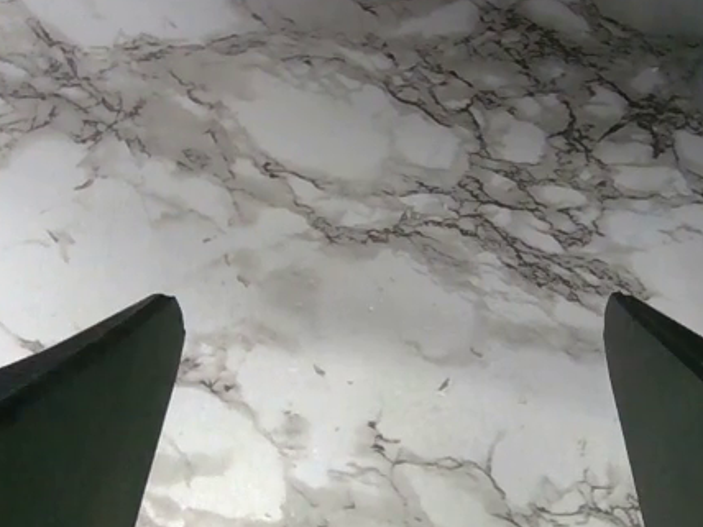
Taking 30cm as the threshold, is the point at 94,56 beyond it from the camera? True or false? true
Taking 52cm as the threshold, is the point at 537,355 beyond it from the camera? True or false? false
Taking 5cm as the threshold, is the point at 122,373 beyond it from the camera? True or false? true
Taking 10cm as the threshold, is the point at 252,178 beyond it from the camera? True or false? true
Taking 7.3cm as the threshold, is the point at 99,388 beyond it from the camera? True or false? true
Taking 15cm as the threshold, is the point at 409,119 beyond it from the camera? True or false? true
